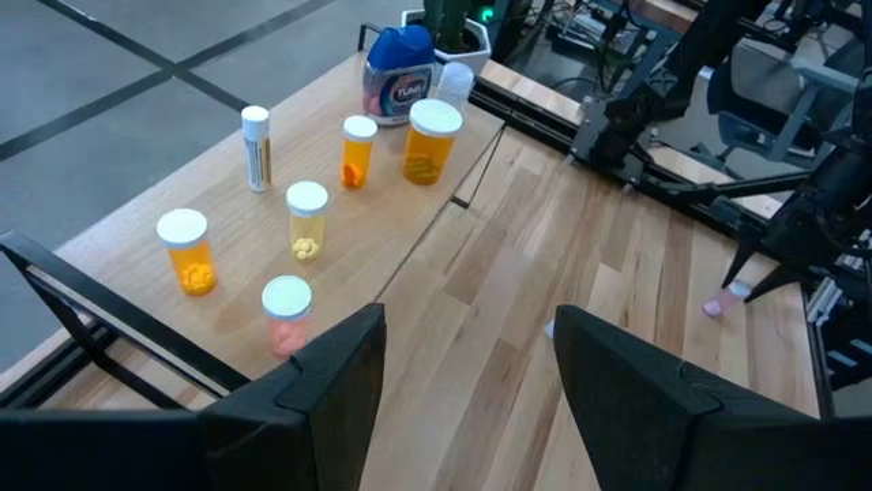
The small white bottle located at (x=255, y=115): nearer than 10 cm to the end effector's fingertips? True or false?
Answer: False.
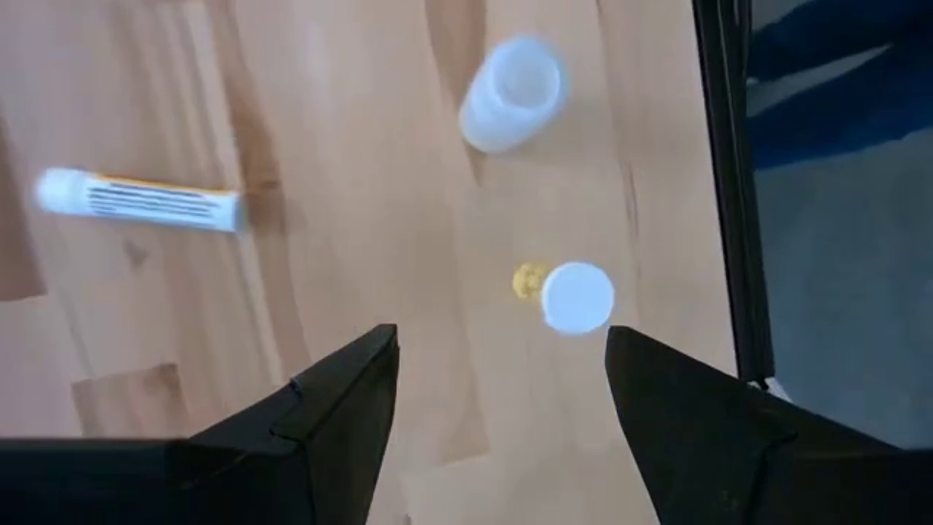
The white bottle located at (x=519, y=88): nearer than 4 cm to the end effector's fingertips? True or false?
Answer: False.
